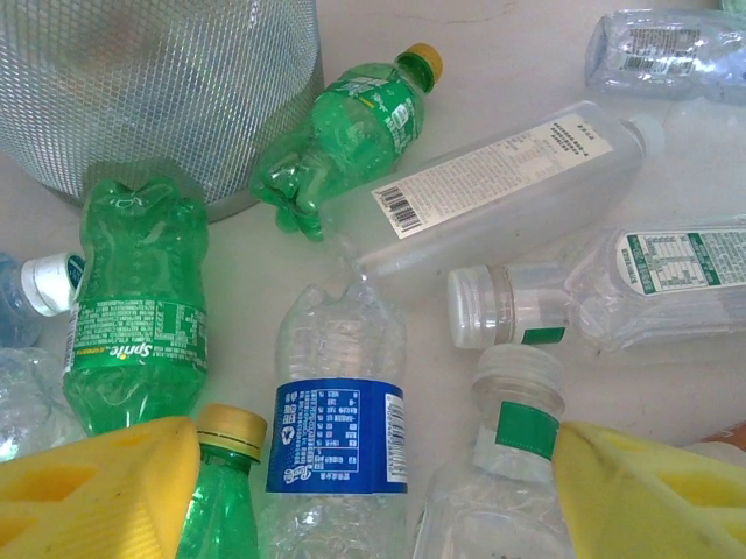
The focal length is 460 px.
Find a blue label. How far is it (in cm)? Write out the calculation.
Pixel: (338, 439)
Endpoints: (273, 436), (403, 436)
Span in pixels = 403 - 273 = 130 px
Actual span ≈ 5.2 cm
Distance from the camera = focal length * actual span / span in pixels = 460 * 5.2 / 130 = 18.4 cm
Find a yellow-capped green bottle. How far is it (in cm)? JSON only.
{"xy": [364, 121], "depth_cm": 26.1}
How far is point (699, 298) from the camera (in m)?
0.190
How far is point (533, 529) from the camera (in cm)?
15.3
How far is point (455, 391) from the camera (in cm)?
23.2
